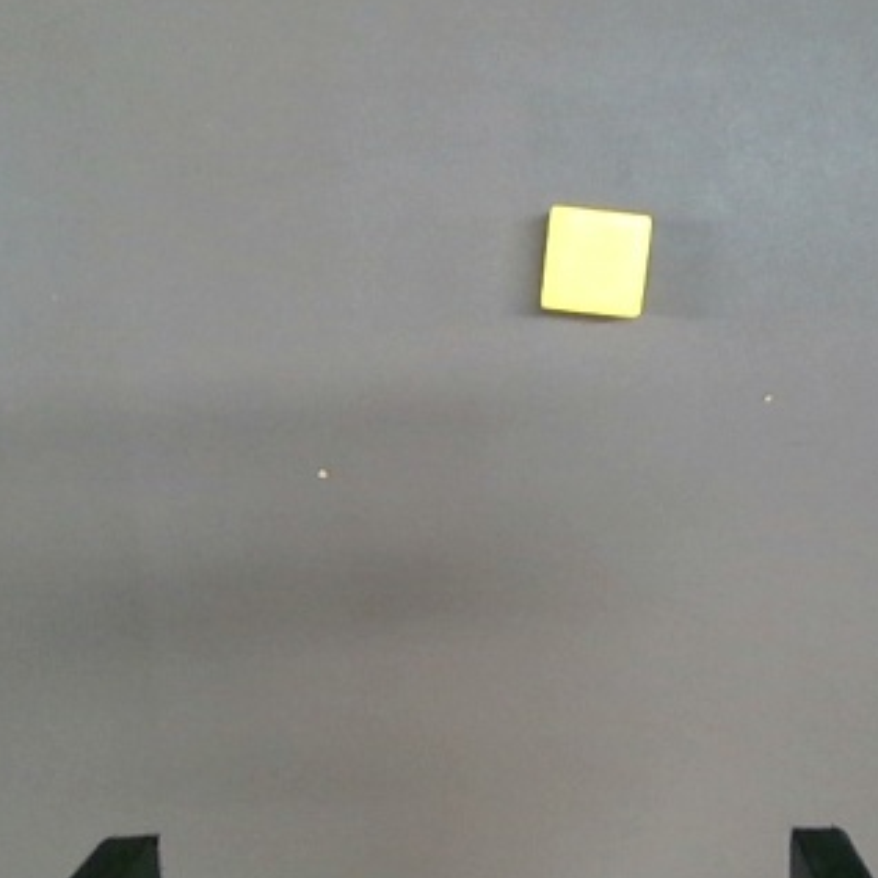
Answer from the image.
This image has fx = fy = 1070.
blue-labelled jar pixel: not in the image
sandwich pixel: no sandwich visible
